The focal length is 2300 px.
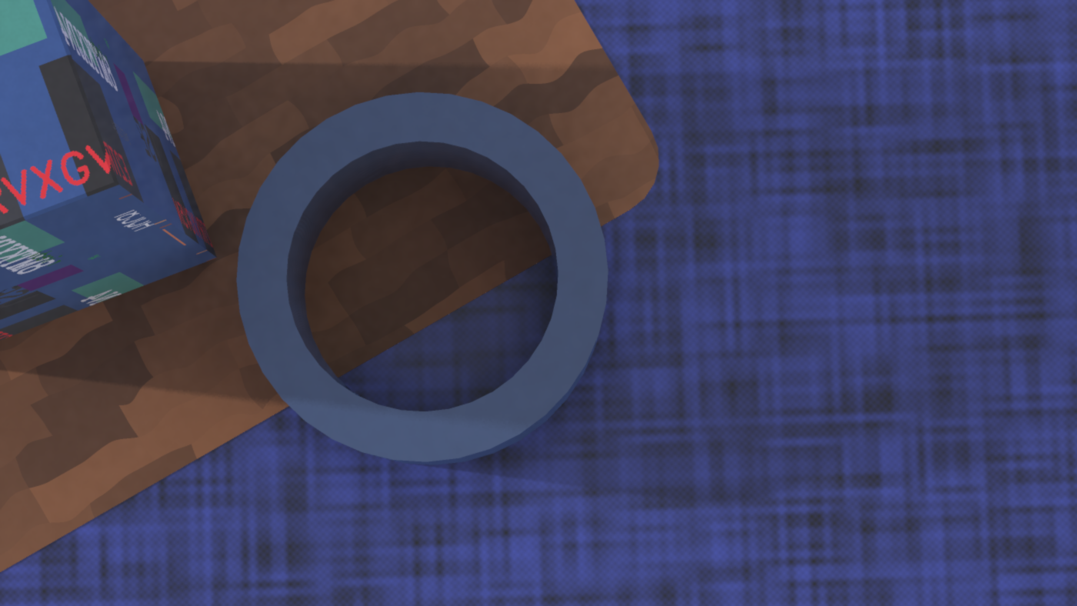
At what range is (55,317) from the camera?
687mm

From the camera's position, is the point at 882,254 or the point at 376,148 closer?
the point at 376,148

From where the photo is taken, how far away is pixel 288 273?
2.130ft

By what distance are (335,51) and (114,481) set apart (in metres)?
0.145

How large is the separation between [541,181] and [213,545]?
0.150 m

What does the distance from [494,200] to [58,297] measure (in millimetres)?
133

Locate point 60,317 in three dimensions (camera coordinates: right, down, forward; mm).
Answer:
(-144, 4, 692)

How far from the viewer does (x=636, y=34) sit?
699 millimetres

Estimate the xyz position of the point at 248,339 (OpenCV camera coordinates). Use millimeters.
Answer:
(-81, 10, 643)

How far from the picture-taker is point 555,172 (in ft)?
2.121

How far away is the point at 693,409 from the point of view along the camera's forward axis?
689 mm

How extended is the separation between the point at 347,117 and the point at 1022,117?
20.6 centimetres

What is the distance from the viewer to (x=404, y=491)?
68.7cm

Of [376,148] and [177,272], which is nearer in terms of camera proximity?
[376,148]

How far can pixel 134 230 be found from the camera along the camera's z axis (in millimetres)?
599

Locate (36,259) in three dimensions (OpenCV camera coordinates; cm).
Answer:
(-12.8, -1.1, 58.7)

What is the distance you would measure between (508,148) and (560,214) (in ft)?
0.078

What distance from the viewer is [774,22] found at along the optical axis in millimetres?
699

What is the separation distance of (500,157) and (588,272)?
0.041 meters

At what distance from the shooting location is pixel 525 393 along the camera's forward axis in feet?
2.103

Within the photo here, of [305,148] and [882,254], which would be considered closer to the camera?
[305,148]
